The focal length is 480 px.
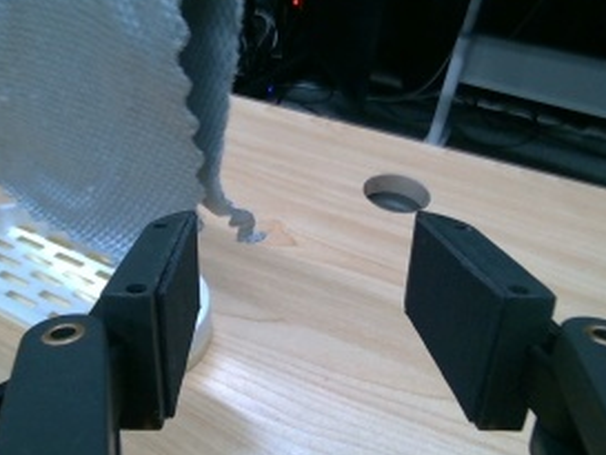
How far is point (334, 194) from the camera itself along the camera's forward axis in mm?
360

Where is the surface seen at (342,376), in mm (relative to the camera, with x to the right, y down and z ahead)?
(19, 74, 241)

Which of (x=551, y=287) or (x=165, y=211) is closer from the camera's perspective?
(x=165, y=211)

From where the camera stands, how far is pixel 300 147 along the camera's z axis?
40.9 centimetres

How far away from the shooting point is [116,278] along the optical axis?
0.075 m

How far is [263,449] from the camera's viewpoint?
8.25 inches

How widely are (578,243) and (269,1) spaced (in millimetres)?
1691

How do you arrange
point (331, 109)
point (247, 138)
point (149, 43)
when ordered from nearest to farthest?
point (149, 43) < point (247, 138) < point (331, 109)

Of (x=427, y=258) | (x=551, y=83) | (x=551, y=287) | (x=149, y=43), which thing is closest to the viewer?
(x=427, y=258)

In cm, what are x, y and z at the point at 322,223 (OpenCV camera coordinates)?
(1.3, -0.3, 33.4)

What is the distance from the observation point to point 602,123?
1.728 m

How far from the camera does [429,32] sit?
1770mm

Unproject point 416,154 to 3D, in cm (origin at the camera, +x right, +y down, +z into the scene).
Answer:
(9.4, -6.1, 41.3)

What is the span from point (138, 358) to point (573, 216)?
0.362 m

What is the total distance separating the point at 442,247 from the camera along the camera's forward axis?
0.091 meters

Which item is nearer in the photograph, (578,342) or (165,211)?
(578,342)

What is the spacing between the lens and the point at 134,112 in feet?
0.490

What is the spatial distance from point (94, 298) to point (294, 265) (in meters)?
0.118

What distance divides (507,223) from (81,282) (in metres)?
0.282

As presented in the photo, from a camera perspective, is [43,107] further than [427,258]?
Yes

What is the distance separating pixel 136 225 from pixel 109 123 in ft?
0.130

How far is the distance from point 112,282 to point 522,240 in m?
0.316

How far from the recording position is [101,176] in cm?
17.6
